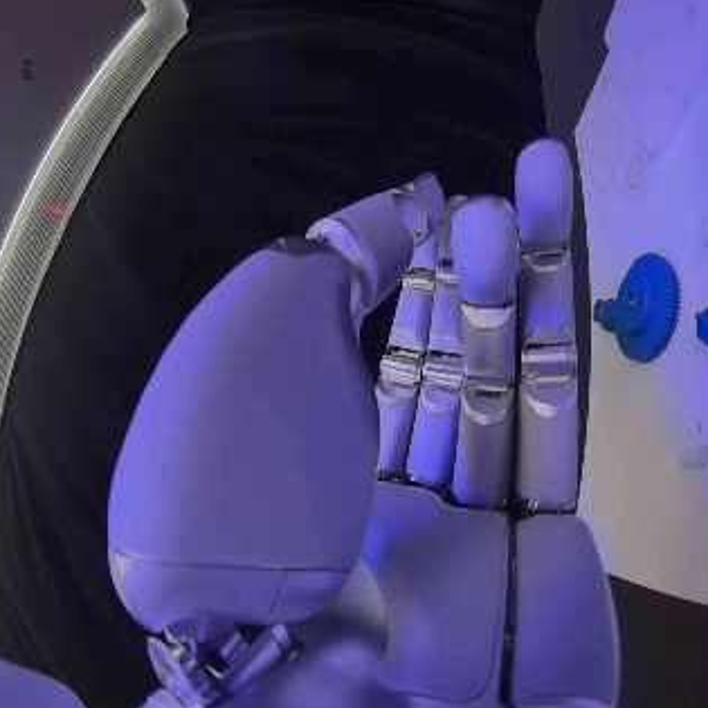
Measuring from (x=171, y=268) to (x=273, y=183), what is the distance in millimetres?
360

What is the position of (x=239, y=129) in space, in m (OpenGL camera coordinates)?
(-0.379, 0.583, -0.844)

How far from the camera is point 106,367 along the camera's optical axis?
763mm

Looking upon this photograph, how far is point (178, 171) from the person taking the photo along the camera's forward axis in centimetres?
85.9

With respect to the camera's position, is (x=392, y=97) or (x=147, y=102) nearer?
(x=392, y=97)

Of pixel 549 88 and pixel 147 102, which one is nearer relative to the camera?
pixel 549 88

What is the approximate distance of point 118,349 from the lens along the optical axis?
767 mm

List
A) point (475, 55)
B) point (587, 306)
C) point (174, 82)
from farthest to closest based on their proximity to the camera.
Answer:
point (174, 82), point (475, 55), point (587, 306)

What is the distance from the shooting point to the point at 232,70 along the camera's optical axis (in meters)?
0.938

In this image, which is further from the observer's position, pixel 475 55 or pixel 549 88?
pixel 475 55

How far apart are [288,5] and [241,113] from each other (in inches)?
24.41

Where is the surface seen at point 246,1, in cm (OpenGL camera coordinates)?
(-54.8, 141.1, -105.1)

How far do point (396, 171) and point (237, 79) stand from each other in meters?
0.753

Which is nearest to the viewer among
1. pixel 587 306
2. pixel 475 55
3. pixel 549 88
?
pixel 587 306

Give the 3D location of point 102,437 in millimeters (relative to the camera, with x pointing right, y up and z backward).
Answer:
(-753, -228, -731)

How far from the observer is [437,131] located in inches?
27.94

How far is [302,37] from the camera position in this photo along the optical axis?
902mm

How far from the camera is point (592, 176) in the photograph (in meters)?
0.246

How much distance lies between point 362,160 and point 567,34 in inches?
21.37

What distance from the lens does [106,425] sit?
28.85 inches

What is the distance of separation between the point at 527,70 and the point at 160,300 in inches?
49.75

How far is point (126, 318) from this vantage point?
0.779 metres

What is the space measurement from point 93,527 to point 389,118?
1.305m
